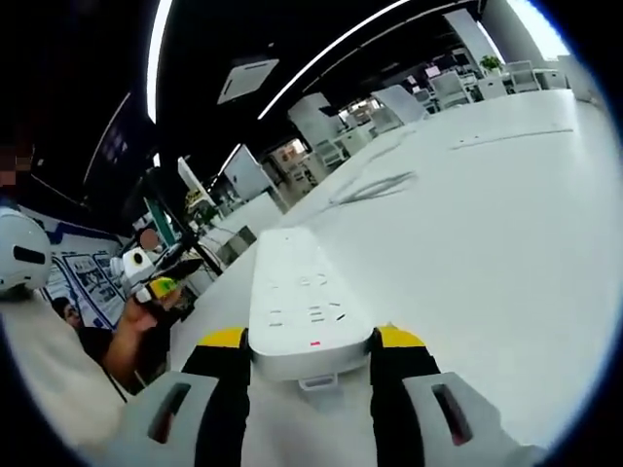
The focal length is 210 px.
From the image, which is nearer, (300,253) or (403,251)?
(403,251)

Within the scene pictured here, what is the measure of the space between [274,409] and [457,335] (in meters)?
0.132

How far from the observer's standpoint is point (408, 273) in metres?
0.152

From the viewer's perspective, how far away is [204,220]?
2860mm

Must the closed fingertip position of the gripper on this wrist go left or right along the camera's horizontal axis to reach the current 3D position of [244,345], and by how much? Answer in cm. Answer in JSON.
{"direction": "left", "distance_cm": 4.3}

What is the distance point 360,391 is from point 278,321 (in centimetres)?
6.6

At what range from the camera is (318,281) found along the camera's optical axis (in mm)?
154

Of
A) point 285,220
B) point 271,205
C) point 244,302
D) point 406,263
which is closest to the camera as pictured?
point 406,263

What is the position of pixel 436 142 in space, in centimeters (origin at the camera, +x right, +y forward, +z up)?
(28.7, 36.8, 21.4)

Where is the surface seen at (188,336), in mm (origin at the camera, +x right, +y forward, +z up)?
(-216, 284, -177)

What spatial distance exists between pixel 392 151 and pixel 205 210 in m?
3.040

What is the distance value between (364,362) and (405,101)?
1.510 m

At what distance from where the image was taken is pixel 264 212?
79.70 inches

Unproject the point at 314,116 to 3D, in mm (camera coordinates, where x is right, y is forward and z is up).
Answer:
(109, 4768, 3180)

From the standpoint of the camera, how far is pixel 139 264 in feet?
0.932

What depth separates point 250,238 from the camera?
80.70 inches

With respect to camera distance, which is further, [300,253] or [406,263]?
[300,253]

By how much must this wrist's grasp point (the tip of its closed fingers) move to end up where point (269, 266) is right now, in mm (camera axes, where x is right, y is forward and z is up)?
(-50, 60, 28)

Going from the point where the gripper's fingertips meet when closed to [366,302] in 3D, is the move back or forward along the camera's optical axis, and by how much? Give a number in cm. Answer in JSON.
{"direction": "forward", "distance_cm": 2.8}

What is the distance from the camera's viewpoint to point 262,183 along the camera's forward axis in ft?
7.701

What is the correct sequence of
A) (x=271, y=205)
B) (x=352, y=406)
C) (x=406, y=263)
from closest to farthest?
(x=352, y=406) → (x=406, y=263) → (x=271, y=205)

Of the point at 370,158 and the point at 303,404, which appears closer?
the point at 303,404

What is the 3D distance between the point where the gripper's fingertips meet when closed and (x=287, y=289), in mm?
37

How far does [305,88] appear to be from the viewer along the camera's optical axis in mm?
4595

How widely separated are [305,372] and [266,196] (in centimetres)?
205.7

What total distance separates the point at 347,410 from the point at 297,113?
5.936 metres

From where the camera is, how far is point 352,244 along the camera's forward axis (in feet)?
0.796
